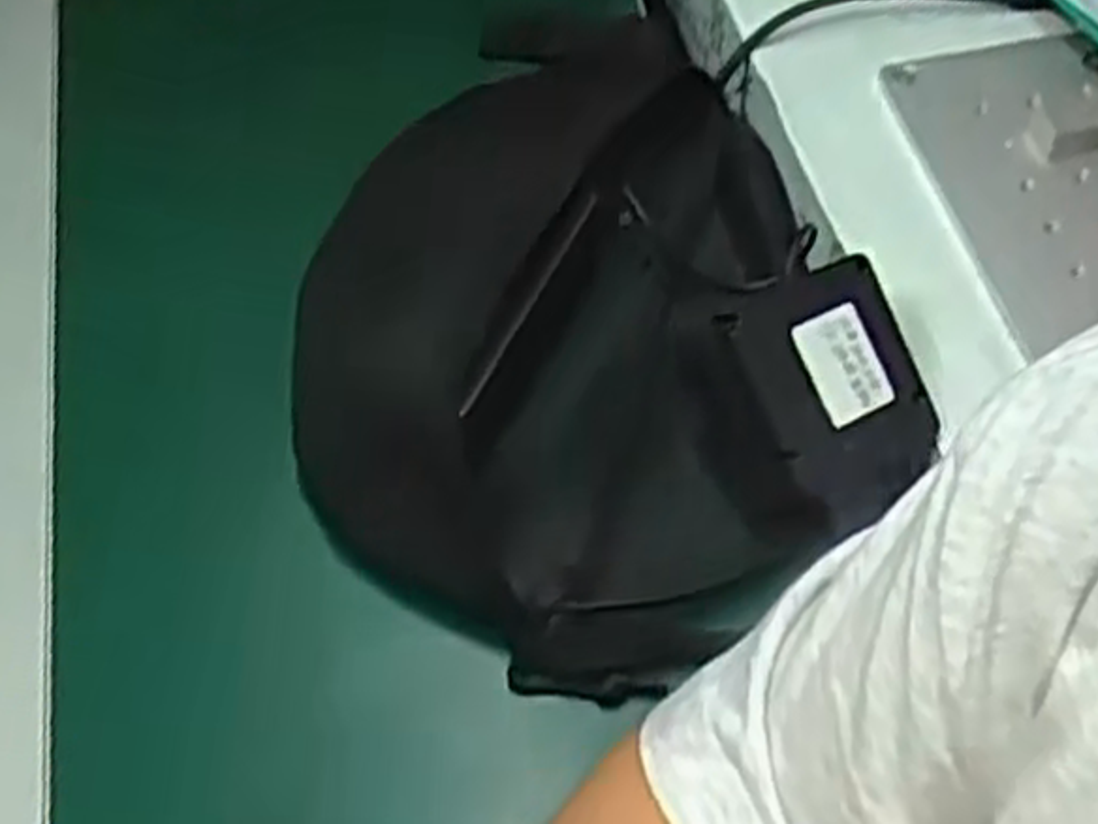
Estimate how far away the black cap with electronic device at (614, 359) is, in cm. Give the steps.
Opposite edges: (487, 36), (894, 500)
Real size ≈ 25.8 cm
Size in pixels = √((894 − 487)² + (500 − 36)²) = 617 px
Focal length ≈ 1440 px
Distance from the camera = focal length × real size / size in pixels = 1440 × 25.8 / 617 = 60.2 cm
